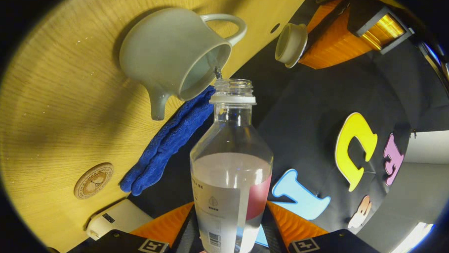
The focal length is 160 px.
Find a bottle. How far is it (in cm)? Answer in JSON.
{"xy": [230, 154], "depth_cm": 8.7}
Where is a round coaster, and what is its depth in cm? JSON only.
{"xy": [101, 173], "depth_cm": 18.6}
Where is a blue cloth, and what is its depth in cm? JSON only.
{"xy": [144, 174], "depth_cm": 31.0}
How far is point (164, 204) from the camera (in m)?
0.45
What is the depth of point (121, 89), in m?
0.14
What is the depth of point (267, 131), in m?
0.47
